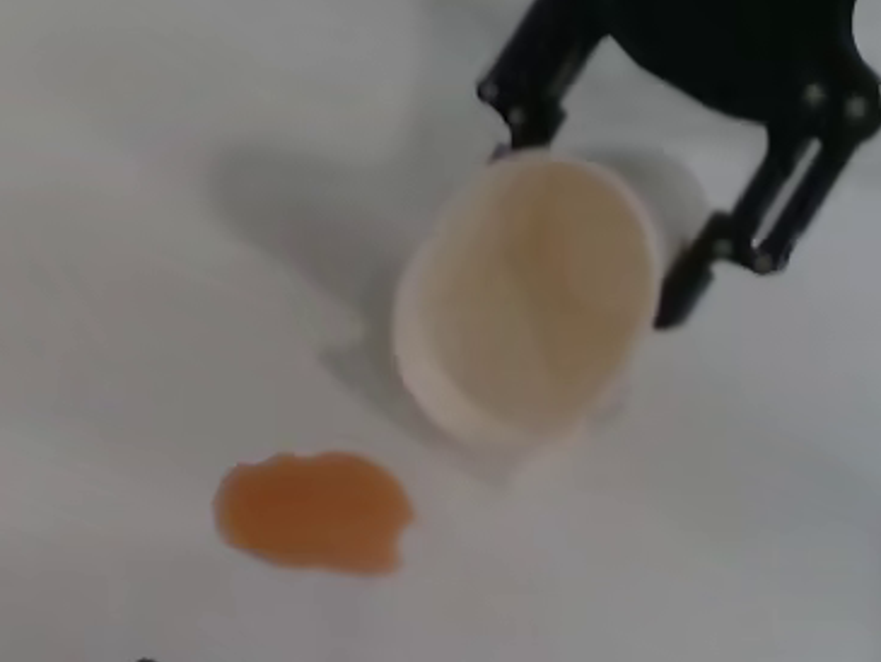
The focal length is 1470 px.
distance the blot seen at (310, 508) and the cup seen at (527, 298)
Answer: 8.4 cm or so.
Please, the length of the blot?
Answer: Looks like 4.9 cm.
